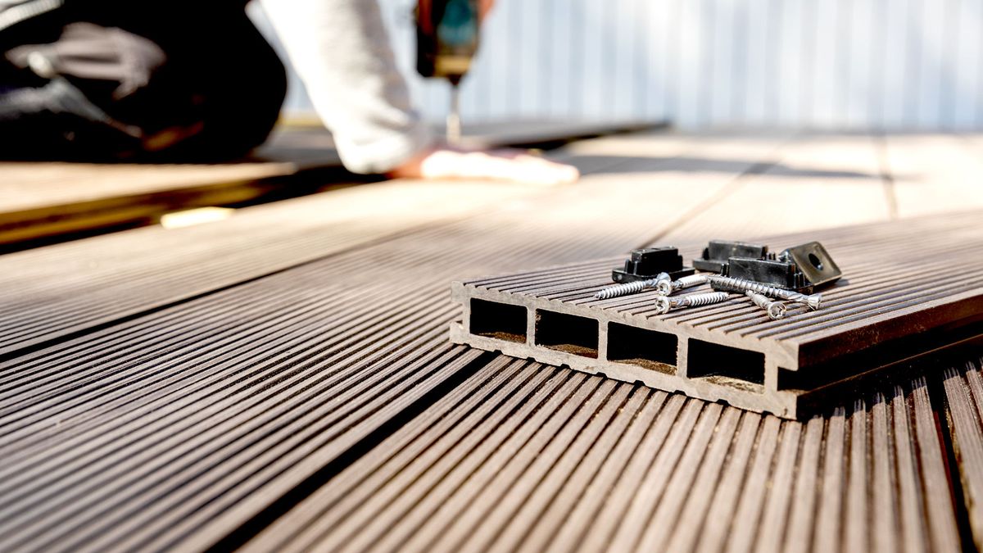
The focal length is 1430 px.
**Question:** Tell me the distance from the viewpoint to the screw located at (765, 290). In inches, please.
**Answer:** 18.7 inches

